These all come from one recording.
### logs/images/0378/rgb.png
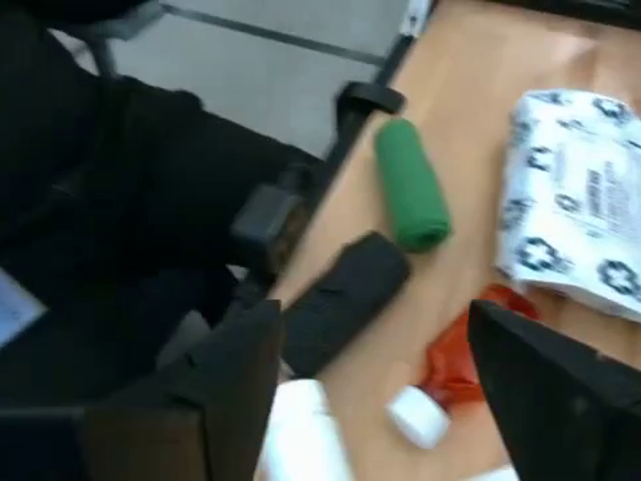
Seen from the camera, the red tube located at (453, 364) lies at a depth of 23.7 cm.
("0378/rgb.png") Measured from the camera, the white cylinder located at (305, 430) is 20.9 cm away.
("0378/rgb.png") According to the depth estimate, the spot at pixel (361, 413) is 24.9 cm from the camera.
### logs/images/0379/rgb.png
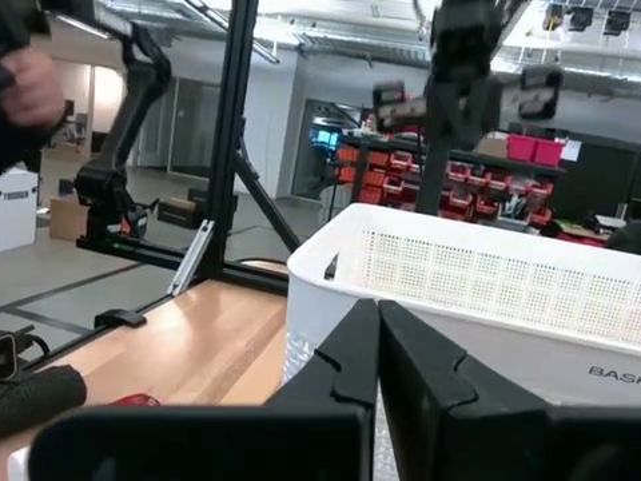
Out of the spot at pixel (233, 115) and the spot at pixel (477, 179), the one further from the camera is the spot at pixel (477, 179).
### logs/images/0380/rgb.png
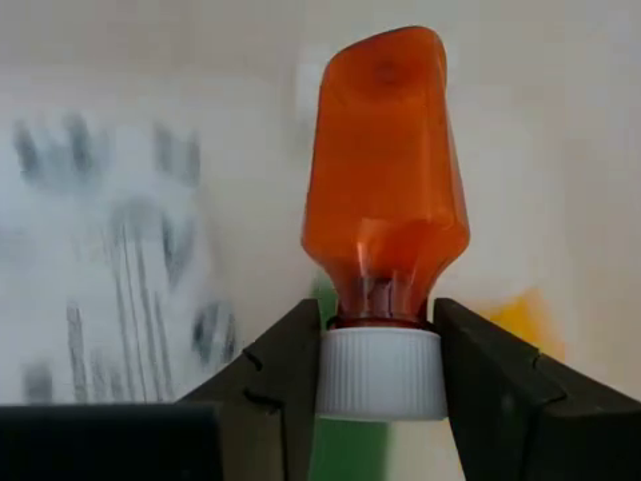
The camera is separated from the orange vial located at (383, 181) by 9.6 cm.
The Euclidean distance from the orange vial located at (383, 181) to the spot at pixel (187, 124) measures 15.0 cm.
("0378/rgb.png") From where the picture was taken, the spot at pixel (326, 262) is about 30.7 cm away.
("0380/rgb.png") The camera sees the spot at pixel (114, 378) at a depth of 15.4 cm.
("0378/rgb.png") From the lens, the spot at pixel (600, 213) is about 26.7 cm away.
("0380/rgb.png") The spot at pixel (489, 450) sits 7.1 cm from the camera.
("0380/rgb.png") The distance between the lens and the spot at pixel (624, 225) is 23.0 cm.
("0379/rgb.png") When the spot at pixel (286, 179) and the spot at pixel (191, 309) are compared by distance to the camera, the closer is the spot at pixel (191, 309).
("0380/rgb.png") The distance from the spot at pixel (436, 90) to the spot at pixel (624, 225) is 18.9 cm.
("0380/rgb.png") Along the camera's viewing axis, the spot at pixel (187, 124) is 21.5 cm out.
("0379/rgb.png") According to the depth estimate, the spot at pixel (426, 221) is 41.8 cm from the camera.
